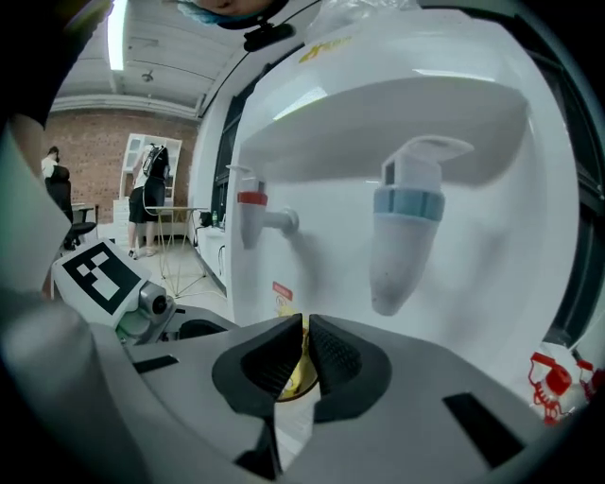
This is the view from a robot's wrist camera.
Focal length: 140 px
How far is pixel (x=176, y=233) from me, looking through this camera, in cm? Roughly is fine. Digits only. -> 232
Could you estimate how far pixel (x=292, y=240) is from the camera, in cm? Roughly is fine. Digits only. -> 15
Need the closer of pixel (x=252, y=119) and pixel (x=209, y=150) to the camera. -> pixel (x=252, y=119)
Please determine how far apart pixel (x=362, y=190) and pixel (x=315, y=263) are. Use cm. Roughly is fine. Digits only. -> 7
